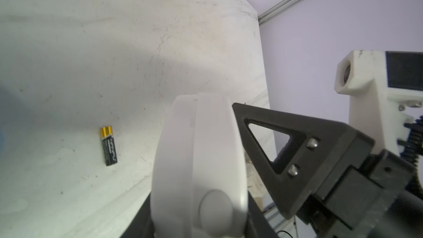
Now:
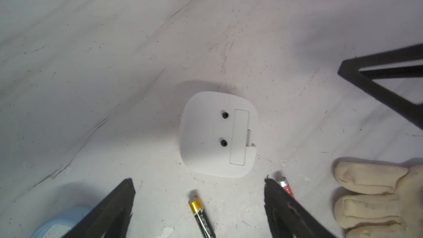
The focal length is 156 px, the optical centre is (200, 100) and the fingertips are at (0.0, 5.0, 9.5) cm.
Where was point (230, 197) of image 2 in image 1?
[137, 137]
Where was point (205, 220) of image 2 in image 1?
[113, 145]
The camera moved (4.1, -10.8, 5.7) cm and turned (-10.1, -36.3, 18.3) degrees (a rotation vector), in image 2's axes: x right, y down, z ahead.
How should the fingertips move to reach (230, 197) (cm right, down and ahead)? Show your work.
In image 1: (137, 137)
Lens distortion: small
Without the rotation = (137, 137) rotated by (10.1, 36.3, -18.3) degrees = (248, 109)
Shift in y = 109 - 197 = -88 px
Pixels from centre = 109 - 100 = 9 px
Depth = (focal length · move down - pixels from centre · move ahead) / shift = (156 · (-10.8) - 9 · 5.7) / (-88) = (-1684.8 - 51.3) / (-88) = -1736.1 / (-88) = 19.7 cm
Right of the camera ≈ 3.8 cm
Down from the camera ≈ 11.6 cm
From the fingertips = (right, down, depth) - fingertips = (3.8, 11.6, 19.7) - (0.0, 5.0, 9.5) = (3.8, 6.6, 10.2) cm
Between the fingers? no
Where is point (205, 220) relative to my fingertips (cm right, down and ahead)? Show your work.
In image 1: (113, 145)
Lens distortion: small
Without the rotation = (113, 145) rotated by (10.1, 36.3, -18.3) degrees = (231, 120)
Shift in y = 120 - 220 = -100 px
Pixels from centre = 120 - 100 = 20 px
Depth = (focal length · move down - pixels from centre · move ahead) / shift = (156 · (-10.8) - 20 · 5.7) / (-100) = (-1684.8 - 114) / (-100) = -1798.8 / (-100) = 18.0 cm
Right of the camera ≈ 0.6 cm
Down from the camera ≈ 13.1 cm
From the fingertips = (right, down, depth) - fingertips = (0.6, 13.1, 18.0) - (0.0, 5.0, 9.5) = (0.6, 8.1, 8.5) cm
Between the fingers? no
